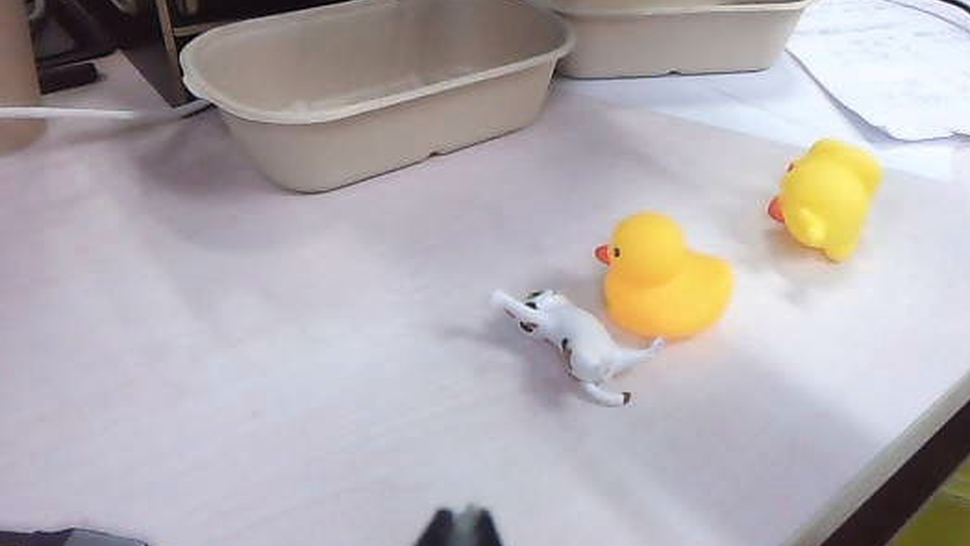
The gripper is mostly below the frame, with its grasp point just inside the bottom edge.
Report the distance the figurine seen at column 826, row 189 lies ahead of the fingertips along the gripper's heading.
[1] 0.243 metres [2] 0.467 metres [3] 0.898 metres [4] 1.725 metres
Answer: 1
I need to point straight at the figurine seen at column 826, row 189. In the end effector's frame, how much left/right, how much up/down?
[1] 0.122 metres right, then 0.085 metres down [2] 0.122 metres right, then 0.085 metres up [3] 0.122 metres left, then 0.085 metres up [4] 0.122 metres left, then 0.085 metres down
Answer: 1
